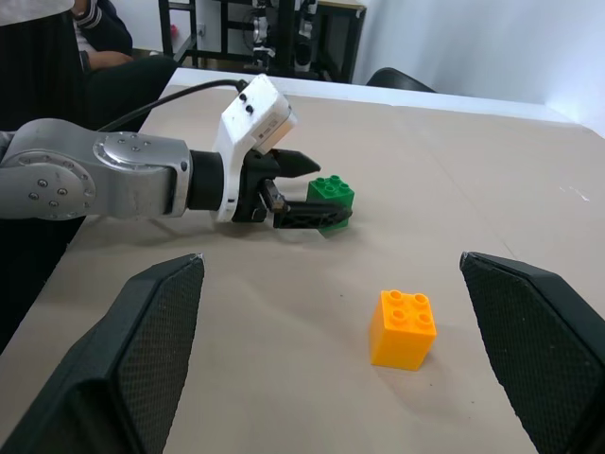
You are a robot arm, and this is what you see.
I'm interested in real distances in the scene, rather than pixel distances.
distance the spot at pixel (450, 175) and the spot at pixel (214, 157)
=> 31 cm
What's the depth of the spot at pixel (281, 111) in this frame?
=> 25 cm
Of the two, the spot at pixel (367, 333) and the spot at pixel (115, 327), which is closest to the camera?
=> the spot at pixel (115, 327)
